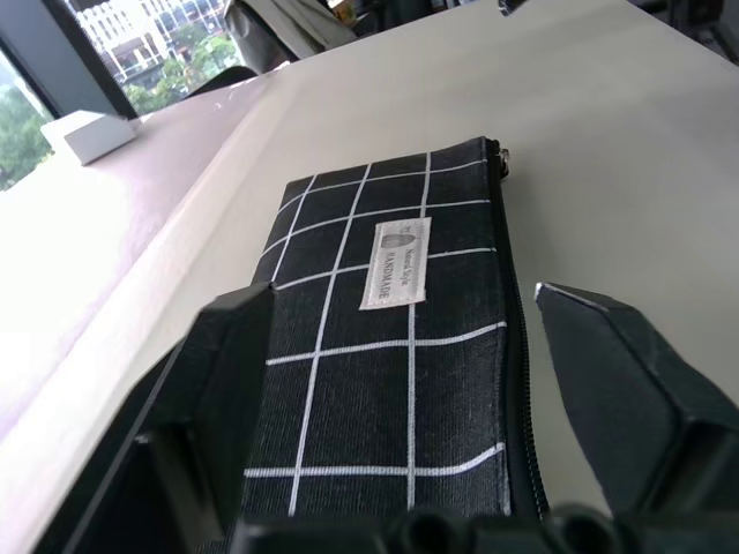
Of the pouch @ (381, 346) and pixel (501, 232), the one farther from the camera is pixel (501, 232).
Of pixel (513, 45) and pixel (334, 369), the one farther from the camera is pixel (513, 45).
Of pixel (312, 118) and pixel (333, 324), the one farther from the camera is pixel (312, 118).
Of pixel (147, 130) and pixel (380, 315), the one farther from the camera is pixel (147, 130).
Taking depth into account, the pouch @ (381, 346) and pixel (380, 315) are 0.015 meters apart.
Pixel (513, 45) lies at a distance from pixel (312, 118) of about 0.192 meters.
